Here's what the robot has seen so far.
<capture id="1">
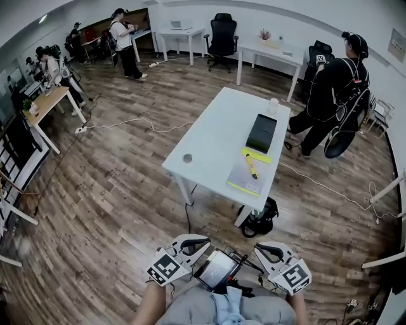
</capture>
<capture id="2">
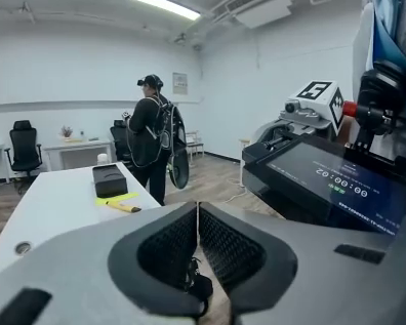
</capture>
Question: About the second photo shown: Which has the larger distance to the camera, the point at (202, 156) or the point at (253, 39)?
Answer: The point at (202, 156)

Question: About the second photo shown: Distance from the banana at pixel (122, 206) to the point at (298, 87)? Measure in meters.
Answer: 2.85 meters

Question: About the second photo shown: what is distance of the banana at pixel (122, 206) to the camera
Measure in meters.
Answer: 0.53 meters

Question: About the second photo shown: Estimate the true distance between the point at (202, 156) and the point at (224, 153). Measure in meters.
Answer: 0.58 meters

